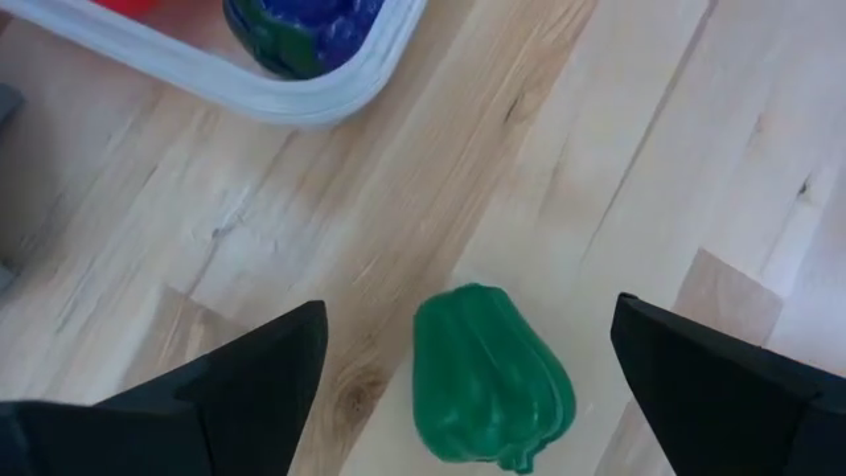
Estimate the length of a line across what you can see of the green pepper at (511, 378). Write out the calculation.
Real span ≈ 4.7 cm
Endpoints: (412, 376), (570, 380)
Span in the image = √((570 - 412)² + (380 - 376)²) = 158 px
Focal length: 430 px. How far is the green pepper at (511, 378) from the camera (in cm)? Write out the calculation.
Depth = focal length × real span / span in the image = 430 × 4.7 / 158 = 12.8 cm
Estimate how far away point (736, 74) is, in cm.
18.9
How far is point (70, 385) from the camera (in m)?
0.14
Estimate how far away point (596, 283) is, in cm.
17.0
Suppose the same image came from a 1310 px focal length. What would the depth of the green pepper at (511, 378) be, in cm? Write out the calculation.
Depth = focal length × real span / span in the image = 1310 × 4.7 / 158 = 39.0 cm
